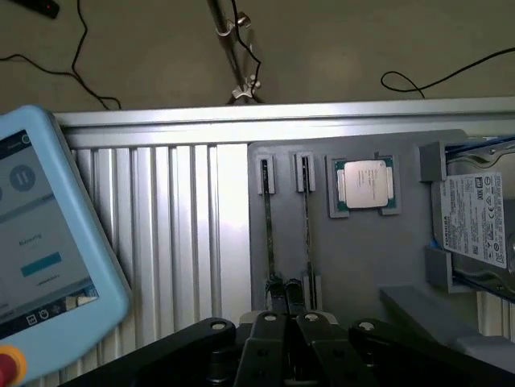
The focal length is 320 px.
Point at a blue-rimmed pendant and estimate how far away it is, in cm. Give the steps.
Position in the image: (40, 242)
Edges: (65, 139), (65, 366)
Size in the image = 366 - 139 = 227 px
True size ~ 20.6 cm
Depth = focal length * true size / size in the image = 320 * 20.6 / 227 = 29.0 cm
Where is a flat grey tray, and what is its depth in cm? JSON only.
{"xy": [370, 258], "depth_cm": 29.6}
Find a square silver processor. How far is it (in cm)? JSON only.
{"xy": [364, 184], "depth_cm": 28.4}
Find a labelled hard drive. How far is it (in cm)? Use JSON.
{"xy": [475, 218], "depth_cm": 22.5}
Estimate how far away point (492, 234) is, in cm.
20.7
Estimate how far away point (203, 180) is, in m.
0.31
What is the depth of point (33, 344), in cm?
28.2
